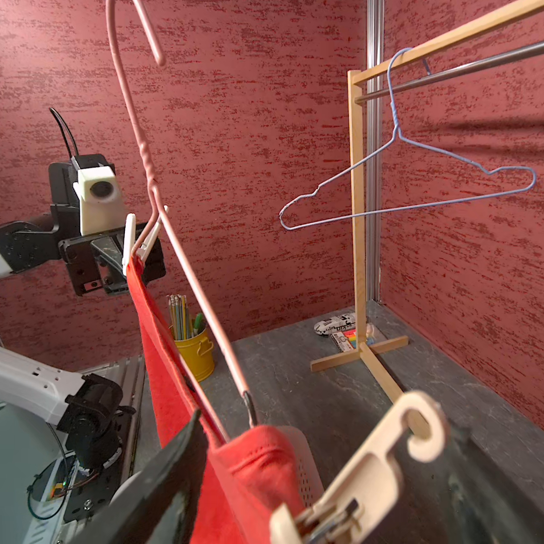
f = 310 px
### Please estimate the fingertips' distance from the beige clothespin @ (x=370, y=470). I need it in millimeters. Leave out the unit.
18

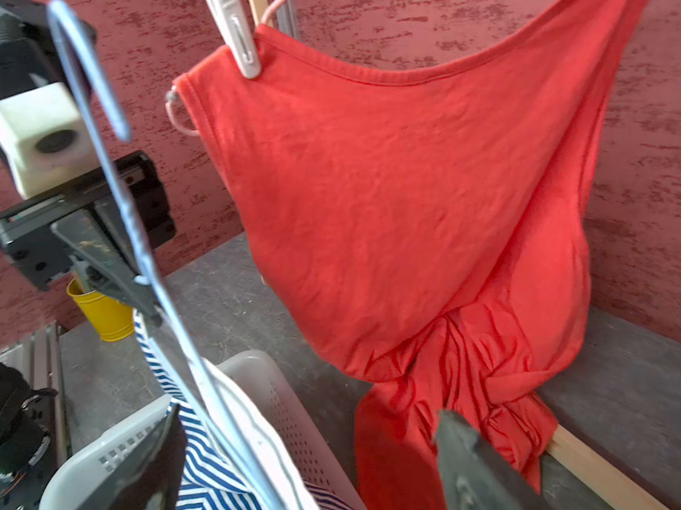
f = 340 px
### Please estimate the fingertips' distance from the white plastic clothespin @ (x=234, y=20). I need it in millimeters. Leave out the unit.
216

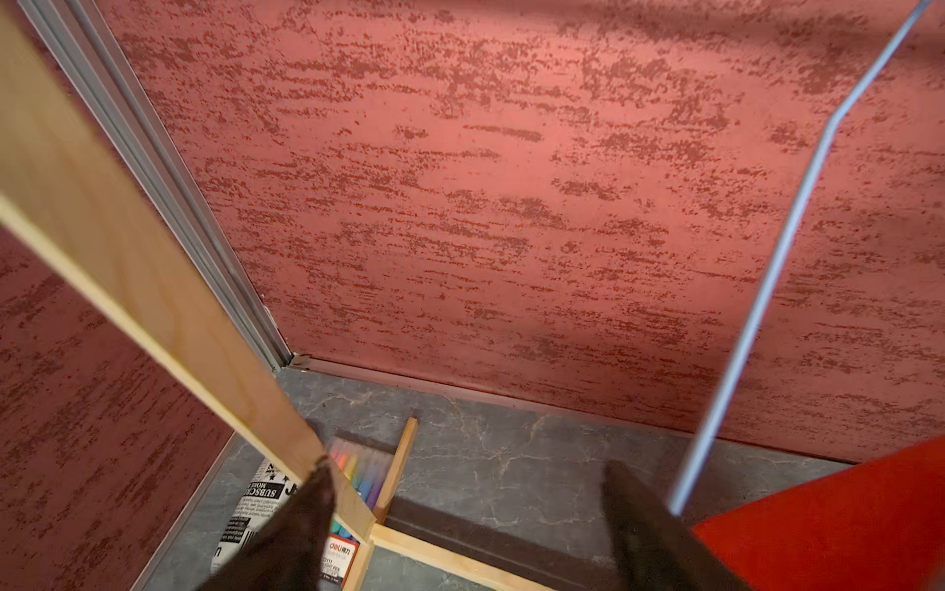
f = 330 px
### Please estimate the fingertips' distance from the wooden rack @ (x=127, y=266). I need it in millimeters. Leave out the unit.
116

